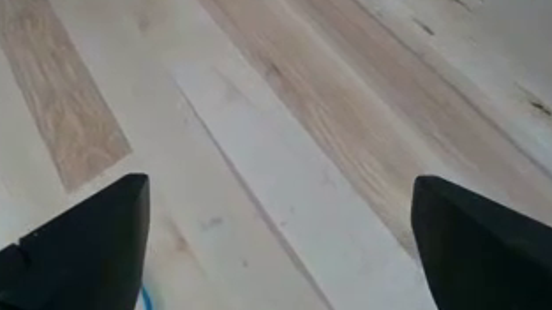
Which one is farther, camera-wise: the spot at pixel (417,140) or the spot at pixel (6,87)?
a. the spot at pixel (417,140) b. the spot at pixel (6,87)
b

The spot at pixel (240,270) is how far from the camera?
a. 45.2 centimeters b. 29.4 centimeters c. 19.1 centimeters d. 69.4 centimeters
b

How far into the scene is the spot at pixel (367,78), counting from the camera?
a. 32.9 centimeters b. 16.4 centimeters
a

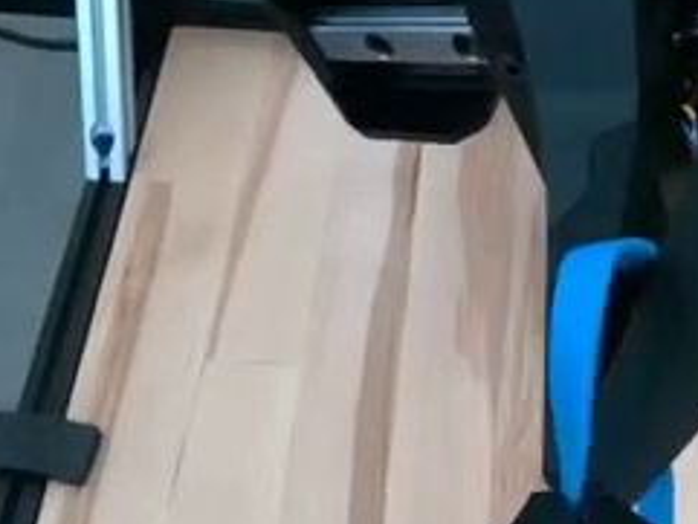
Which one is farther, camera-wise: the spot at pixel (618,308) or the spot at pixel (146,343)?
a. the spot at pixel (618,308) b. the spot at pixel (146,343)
b

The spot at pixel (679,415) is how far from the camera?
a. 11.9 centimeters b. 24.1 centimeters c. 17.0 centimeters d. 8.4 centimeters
a

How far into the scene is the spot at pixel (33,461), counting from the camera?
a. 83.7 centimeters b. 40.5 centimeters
b

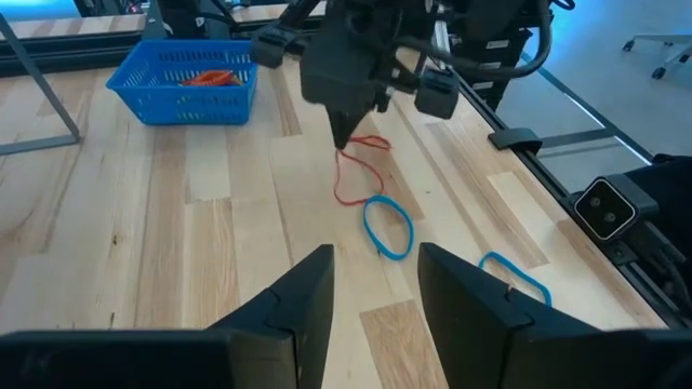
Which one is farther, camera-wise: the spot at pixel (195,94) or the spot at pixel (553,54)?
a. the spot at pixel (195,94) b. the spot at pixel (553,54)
b

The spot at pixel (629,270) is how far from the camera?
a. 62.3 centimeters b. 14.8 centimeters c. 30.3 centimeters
c

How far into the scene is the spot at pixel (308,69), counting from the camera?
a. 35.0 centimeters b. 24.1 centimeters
b

